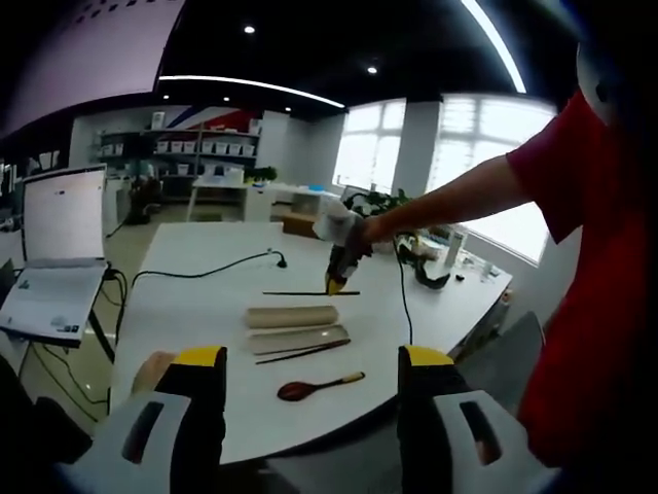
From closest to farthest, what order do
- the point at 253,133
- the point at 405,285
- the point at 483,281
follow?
the point at 405,285, the point at 483,281, the point at 253,133

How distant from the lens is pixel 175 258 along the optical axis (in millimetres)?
679

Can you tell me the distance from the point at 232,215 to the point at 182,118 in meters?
3.344

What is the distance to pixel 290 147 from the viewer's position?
557.1 centimetres

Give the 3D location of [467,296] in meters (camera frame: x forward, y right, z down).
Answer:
(0.833, 0.678, 0.220)

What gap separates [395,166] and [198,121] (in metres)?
4.887

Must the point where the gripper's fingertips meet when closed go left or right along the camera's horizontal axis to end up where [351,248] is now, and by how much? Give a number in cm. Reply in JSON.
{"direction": "right", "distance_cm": 5.8}

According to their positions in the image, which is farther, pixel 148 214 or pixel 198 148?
pixel 198 148

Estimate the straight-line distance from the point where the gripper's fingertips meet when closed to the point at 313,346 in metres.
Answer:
0.377

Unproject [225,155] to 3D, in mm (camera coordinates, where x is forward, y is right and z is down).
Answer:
(4789, -2434, -2369)

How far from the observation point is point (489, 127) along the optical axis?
174.3 cm

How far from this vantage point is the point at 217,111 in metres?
4.399

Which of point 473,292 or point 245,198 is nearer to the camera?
point 473,292

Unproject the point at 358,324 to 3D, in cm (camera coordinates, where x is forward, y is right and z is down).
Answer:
(56.4, 10.0, 20.5)

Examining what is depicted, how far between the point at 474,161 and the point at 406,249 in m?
1.990

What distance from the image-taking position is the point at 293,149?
5633 mm

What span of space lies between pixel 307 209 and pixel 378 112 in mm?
2358

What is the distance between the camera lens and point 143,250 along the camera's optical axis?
2.148m

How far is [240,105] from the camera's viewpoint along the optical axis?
4.603m

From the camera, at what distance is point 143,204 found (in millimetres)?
3127

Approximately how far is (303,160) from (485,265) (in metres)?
5.555

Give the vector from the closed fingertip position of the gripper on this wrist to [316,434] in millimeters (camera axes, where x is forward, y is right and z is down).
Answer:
(132, -6, 247)

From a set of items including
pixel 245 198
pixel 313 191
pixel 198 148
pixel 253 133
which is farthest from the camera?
pixel 253 133

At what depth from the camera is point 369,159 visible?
380.0 cm

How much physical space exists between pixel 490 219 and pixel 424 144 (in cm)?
144.8

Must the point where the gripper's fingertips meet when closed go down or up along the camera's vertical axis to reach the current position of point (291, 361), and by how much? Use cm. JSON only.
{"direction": "down", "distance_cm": 18.1}

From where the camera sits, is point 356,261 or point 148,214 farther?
point 148,214
